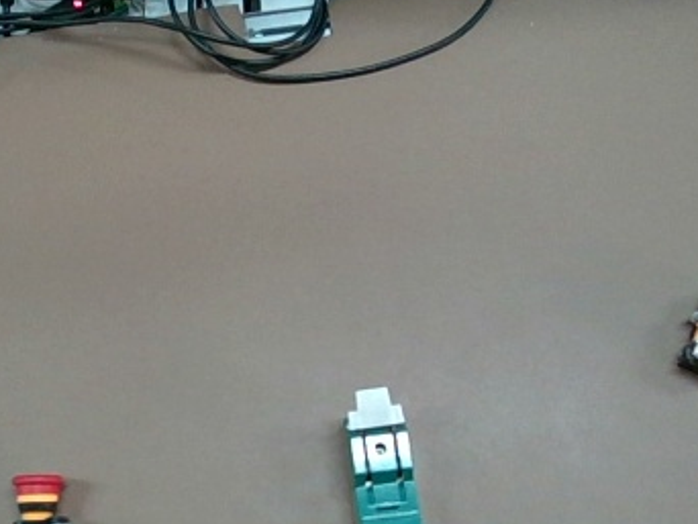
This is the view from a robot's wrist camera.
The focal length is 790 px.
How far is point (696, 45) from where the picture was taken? 73.9 cm
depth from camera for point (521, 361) 62.5 cm
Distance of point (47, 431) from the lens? 59.1 cm
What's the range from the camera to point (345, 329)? 63.1 cm
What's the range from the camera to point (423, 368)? 62.1 cm
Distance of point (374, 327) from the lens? 63.3 cm
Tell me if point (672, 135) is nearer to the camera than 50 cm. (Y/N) N
